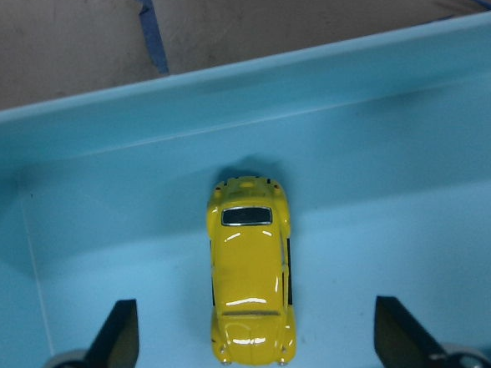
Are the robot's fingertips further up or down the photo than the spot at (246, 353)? In the photo, the robot's fingertips appear further up.
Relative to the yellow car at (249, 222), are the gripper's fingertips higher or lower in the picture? The gripper's fingertips are lower in the picture.
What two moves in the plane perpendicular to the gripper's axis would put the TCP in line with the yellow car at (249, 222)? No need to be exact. Move the gripper 0 mm left and 27 mm up.
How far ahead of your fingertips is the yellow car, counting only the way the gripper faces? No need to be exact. About 40 mm.
